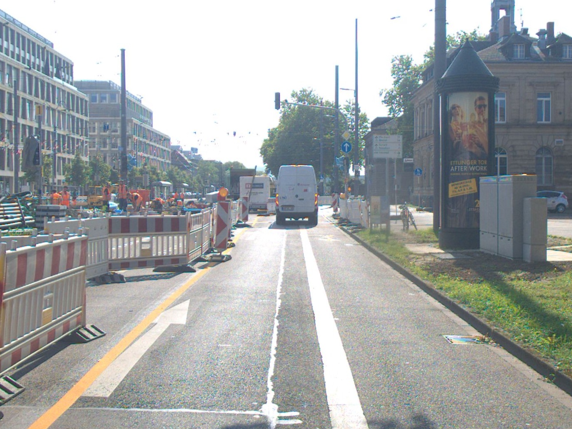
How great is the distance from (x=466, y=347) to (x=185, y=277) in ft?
21.9

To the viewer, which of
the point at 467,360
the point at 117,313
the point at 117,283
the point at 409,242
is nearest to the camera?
the point at 467,360

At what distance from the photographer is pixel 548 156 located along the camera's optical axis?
2064 inches

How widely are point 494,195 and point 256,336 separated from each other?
376 inches

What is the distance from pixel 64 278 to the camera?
6.82 meters

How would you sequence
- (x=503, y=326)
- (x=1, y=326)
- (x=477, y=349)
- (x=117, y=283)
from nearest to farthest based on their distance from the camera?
(x=1, y=326)
(x=477, y=349)
(x=503, y=326)
(x=117, y=283)

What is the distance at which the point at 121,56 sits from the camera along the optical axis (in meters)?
38.7

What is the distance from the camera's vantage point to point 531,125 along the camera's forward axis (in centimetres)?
5197

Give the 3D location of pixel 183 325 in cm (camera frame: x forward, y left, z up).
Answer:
(831, 117, -121)

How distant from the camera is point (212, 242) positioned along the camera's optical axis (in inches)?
728

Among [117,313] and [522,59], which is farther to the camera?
[522,59]

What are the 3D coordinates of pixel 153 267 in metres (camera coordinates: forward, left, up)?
(14.16, 2.58, -0.99)

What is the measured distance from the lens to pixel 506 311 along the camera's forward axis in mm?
8513

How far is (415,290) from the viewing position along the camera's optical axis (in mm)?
11391

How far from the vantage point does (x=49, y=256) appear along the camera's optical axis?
639 cm

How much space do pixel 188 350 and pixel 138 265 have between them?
6.42 metres

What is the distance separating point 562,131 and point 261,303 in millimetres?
47343

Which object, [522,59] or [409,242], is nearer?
[409,242]

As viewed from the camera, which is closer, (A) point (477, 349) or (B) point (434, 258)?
(A) point (477, 349)

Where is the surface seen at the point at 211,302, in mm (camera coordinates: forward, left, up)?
(10047, 1029, -1158)

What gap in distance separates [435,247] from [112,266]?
898cm

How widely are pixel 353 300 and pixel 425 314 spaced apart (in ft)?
4.67

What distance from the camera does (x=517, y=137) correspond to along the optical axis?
2054 inches
